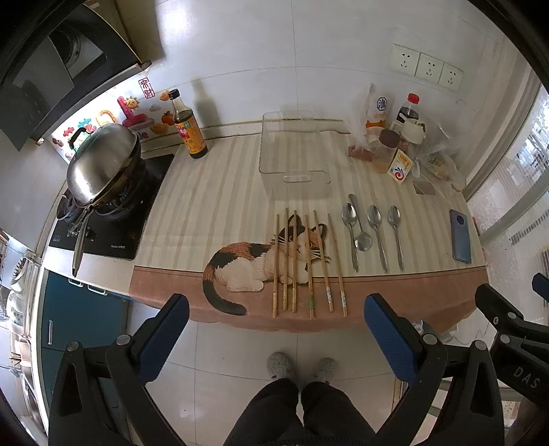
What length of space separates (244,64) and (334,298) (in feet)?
1.98

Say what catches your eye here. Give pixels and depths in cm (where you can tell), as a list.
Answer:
- wok (103, 164): 38.3 cm
- blue phone (461, 236)
- sauce bottle (188, 130): 50.3 cm
- clear plastic bin (294, 157)
- cat-print tablecloth (213, 206): 50.7 cm

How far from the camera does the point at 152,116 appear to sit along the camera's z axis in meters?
0.55

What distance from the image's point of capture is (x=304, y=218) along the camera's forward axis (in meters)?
0.47

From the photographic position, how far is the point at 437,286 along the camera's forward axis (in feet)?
1.19

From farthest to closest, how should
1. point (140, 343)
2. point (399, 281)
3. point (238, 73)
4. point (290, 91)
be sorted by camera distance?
point (290, 91) → point (238, 73) → point (399, 281) → point (140, 343)

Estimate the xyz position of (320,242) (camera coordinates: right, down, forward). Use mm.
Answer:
(92, 22, 433)

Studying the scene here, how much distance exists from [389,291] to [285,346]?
2.615ft

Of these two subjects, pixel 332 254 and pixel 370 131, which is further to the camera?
pixel 370 131

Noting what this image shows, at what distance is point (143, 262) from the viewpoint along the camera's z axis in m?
0.45

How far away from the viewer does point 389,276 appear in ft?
1.28

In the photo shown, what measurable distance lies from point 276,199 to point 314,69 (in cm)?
37.1

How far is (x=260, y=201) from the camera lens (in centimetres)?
50.1

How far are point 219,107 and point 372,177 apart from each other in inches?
19.56

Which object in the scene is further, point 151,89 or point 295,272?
point 151,89

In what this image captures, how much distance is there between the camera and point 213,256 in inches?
17.47

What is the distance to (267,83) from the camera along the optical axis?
18.75 inches

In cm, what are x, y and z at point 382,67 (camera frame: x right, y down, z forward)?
(28.2, -44.3, 37.9)
